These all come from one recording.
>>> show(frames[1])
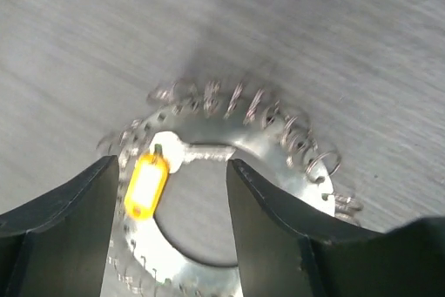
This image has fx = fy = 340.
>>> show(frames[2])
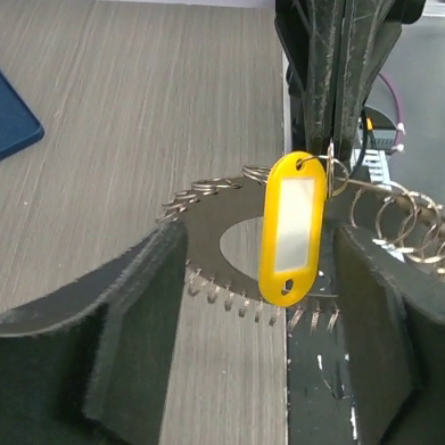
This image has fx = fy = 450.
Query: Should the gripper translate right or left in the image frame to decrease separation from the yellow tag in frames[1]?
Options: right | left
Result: left
